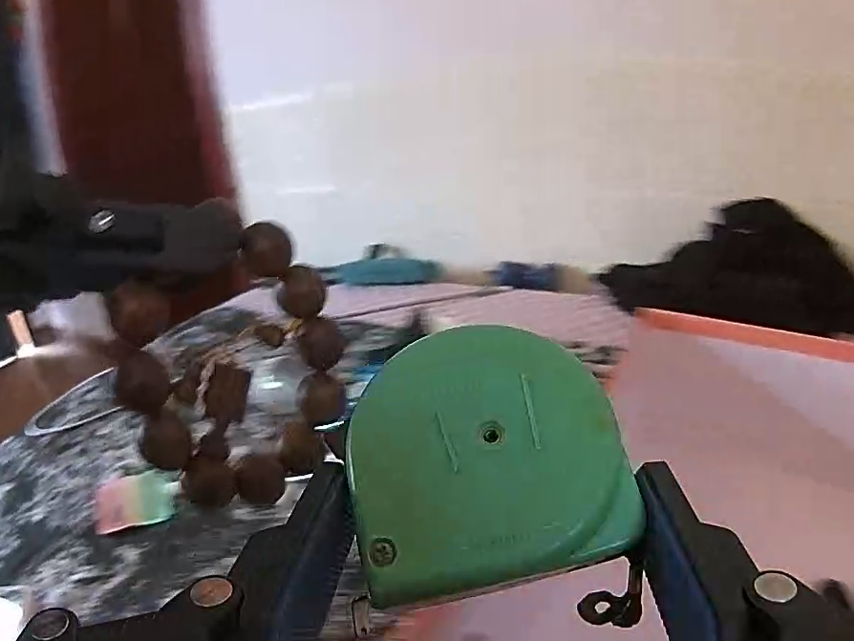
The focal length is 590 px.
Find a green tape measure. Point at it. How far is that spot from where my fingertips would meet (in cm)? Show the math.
Where the fingertips would meet: pixel (497, 488), depth ≈ 12.9 cm
Green tape measure: pixel (493, 449), depth ≈ 10.6 cm
Forward = object depth - fingertip depth = 10.6 - 12.9 = -2.3 cm
Right of the fingertips ≈ -0.1 cm
Down from the fingertips ≈ -1.4 cm
Total distance = sqrt(forward^2 + right^2 + down^2) = sqrt((-2.3)^2 + (-0.1)^2 + (-1.4)^2) = 2.7 cm
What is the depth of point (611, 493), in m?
0.10
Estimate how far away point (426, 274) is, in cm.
90.7
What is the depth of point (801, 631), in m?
0.06
